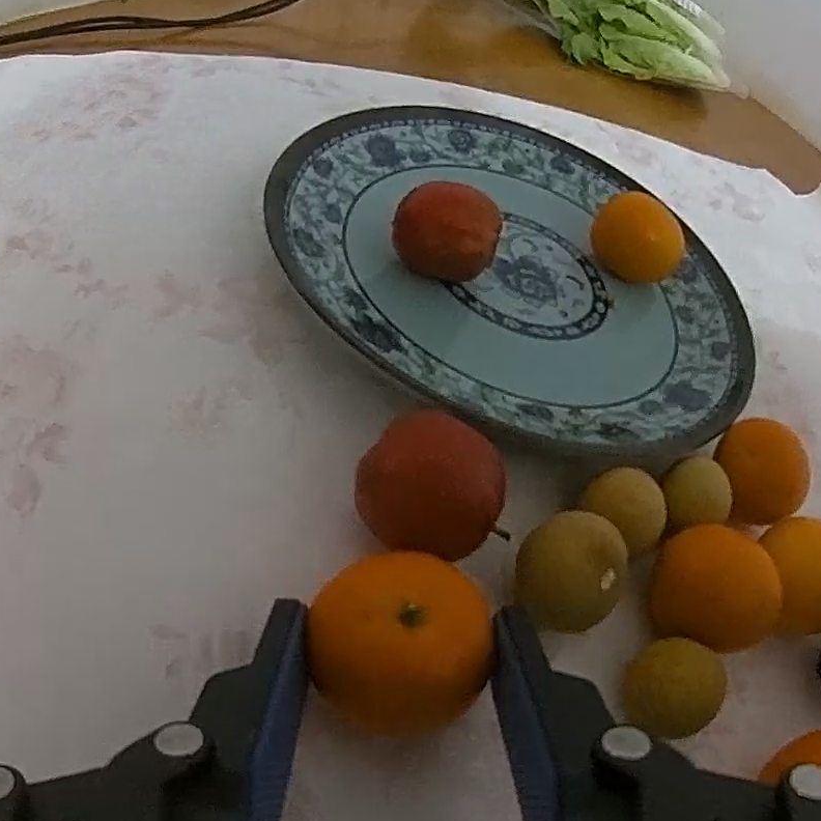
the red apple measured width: 0.032 m.
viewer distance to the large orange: 0.103 m.
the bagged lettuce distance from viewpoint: 0.400 m.
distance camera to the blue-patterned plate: 0.178 m.
